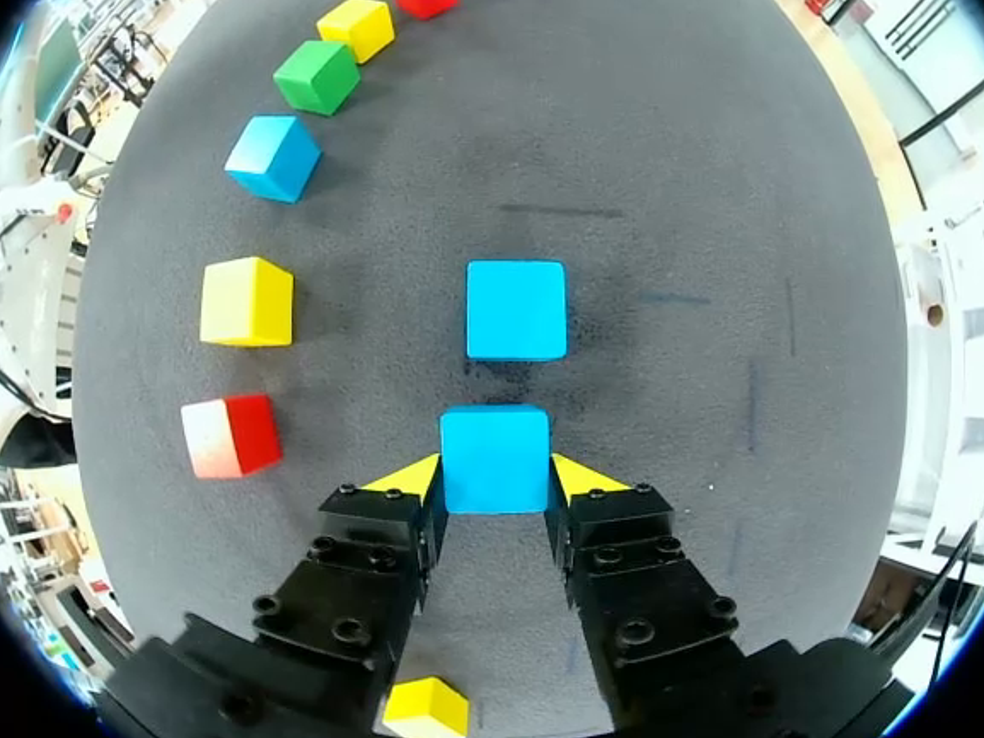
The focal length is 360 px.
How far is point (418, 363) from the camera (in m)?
0.13
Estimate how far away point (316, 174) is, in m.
0.14
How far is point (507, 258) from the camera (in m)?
0.14
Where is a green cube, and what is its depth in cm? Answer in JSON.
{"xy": [318, 77], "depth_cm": 12.2}
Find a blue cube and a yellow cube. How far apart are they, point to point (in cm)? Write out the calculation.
Blue cube: pixel (495, 447), depth: about 9.1 cm
Yellow cube: pixel (246, 290), depth: about 10.3 cm
Gap across the image: about 10.1 cm
Depth gap = 10.3 - 9.1 = 1.2 cm
Straight-line distance = sqrt(gap across the image^2 + depth gap^2) = sqrt(10.1^2 + 1.2^2) = 10.2 cm
